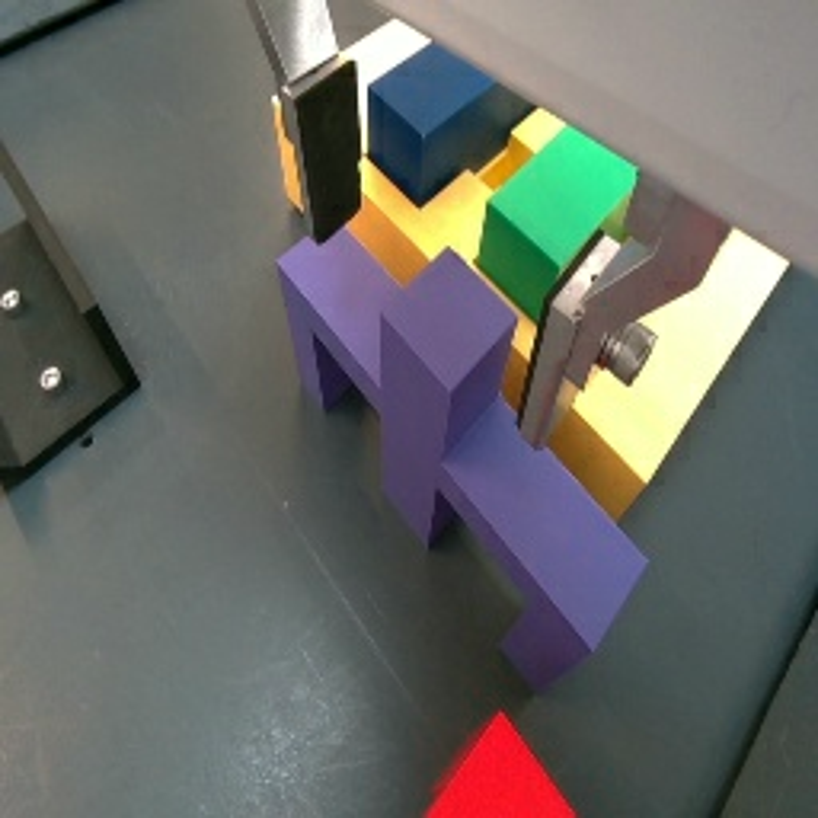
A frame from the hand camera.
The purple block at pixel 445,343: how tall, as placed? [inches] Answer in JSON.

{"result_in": 3.9}

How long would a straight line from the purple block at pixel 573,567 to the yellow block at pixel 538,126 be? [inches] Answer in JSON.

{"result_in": 7.1}

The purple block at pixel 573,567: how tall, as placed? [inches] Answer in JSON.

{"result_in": 2.6}

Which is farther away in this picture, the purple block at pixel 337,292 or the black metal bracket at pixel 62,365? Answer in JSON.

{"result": "black metal bracket"}

